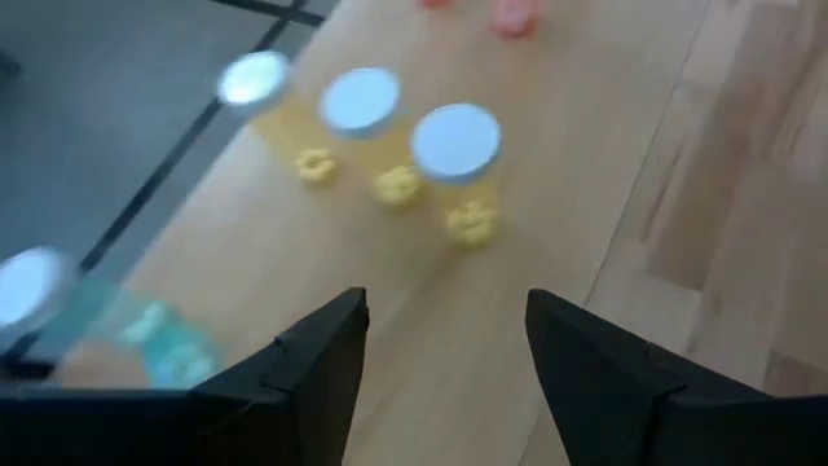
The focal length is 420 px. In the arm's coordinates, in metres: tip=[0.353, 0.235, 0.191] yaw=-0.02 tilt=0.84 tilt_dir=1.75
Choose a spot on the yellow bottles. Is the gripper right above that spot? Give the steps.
Yellow bottles: at (453, 162)
Where the gripper would land: (475, 351)
Gap right in the image ≈ 0.003 m
Gap up in the image ≈ 0.041 m
Image right, in the arm's axes = (cos(yaw), sin(yaw)) = (cos(-0.02), sin(-0.02)) = (1.000, -0.020)
Image up, in the arm's axes = (-sin(yaw), cos(yaw)) = (0.020, 1.000)
Move = gap right × image right + gap up × image up = 0.003 × (1.000, -0.020) + 0.041 × (0.020, 1.000) = (0.004, 0.041) m
Goal = tip + move = (0.353, 0.235) + (0.004, 0.041) = (0.357, 0.276) m
Length of the move = √(0.004² + 0.041²) = 0.041 m
Lined up (within 0.02 m)? 0.041 ≥ 0.02, so no
